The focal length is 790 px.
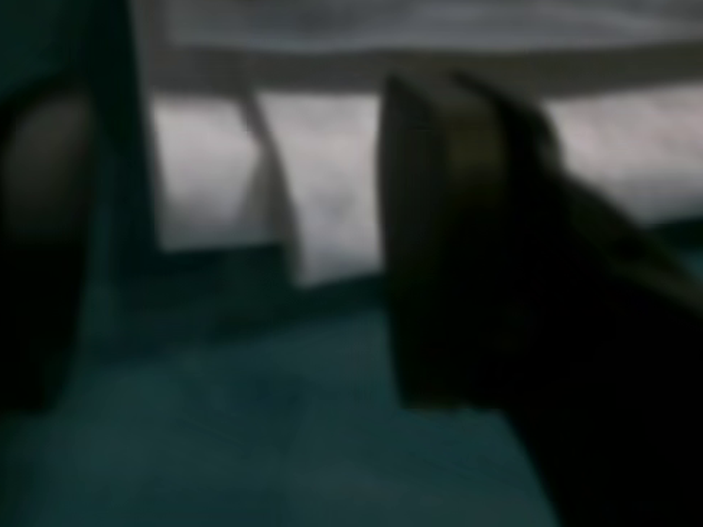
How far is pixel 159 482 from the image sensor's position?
0.15 metres

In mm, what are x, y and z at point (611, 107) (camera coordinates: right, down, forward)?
(51, -31, 160)

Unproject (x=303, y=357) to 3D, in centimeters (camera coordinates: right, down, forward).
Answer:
(-1.0, 1.8, 15.5)

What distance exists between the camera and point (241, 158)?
0.14m

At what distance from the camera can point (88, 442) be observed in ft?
0.48

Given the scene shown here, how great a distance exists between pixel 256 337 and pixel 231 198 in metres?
0.03

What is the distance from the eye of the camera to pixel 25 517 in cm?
14.4

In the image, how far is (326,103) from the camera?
14.2 cm

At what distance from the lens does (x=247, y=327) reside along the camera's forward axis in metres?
0.15

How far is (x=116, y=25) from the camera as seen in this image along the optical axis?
14.0 centimetres

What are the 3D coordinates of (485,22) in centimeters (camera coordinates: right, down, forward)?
(2.4, -4.3, 14.1)

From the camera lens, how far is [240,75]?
0.14 metres

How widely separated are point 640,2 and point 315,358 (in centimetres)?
9.0

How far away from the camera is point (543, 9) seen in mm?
143

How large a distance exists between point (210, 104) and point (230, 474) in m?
0.07

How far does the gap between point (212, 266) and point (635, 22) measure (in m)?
0.09
